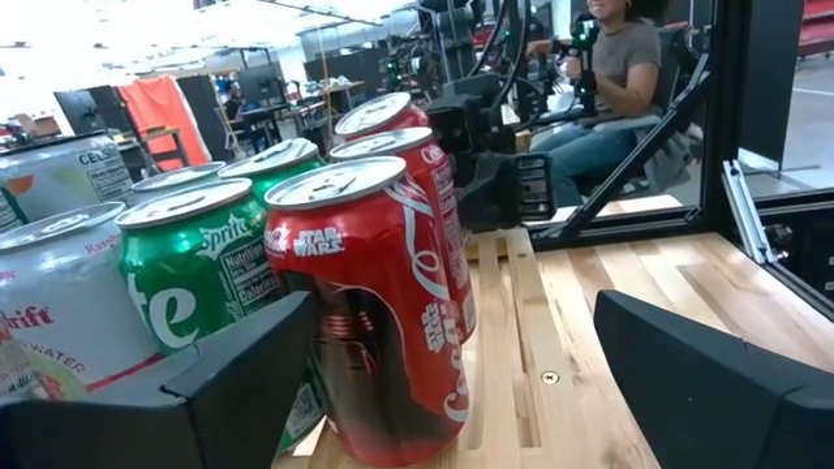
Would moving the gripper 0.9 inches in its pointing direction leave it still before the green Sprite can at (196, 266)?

yes

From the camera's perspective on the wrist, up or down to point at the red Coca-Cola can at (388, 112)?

up

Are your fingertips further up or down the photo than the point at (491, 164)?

down

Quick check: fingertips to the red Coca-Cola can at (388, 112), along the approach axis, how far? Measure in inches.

6.0

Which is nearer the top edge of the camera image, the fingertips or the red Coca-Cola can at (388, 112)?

the red Coca-Cola can at (388, 112)

